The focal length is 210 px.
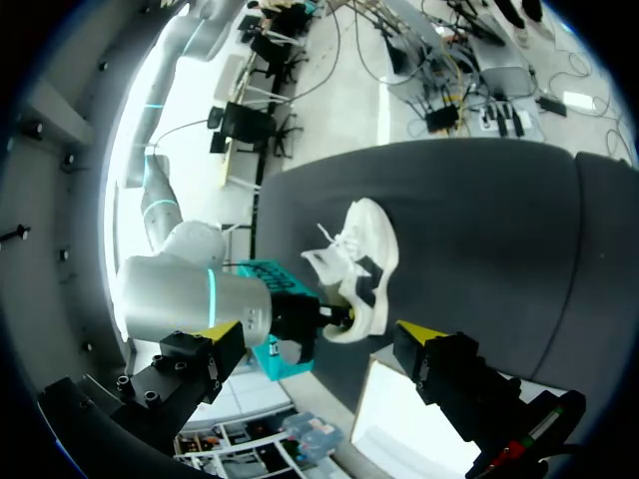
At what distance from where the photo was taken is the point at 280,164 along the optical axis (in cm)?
268.0

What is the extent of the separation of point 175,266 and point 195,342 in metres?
0.164

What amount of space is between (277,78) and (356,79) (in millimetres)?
2427

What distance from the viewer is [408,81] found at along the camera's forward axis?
0.731 metres

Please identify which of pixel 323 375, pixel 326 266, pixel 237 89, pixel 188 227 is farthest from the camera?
pixel 237 89

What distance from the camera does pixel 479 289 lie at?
252mm

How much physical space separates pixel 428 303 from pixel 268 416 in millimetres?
3176

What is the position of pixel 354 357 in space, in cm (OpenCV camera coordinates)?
(8.6, 28.5, 47.7)

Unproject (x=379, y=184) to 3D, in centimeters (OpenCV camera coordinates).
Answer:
(12.4, -13.0, 42.1)

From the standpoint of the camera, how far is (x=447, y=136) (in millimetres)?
812

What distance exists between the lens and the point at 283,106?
2723 mm

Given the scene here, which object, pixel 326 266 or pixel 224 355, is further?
pixel 326 266

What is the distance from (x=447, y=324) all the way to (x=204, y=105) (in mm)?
3788

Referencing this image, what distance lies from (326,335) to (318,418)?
7.978 ft

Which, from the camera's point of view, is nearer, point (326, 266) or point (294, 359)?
point (294, 359)

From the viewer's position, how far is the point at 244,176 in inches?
122.51

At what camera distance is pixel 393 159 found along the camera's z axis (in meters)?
0.388

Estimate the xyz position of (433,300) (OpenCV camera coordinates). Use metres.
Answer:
(0.195, 0.096, 0.320)

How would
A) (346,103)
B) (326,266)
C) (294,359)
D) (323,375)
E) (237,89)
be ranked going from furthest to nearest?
(237,89) > (346,103) > (323,375) > (326,266) > (294,359)

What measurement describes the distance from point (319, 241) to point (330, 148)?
1.481m

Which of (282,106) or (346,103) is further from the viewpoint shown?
(282,106)

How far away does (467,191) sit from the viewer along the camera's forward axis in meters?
0.268

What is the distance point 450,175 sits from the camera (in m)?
0.290
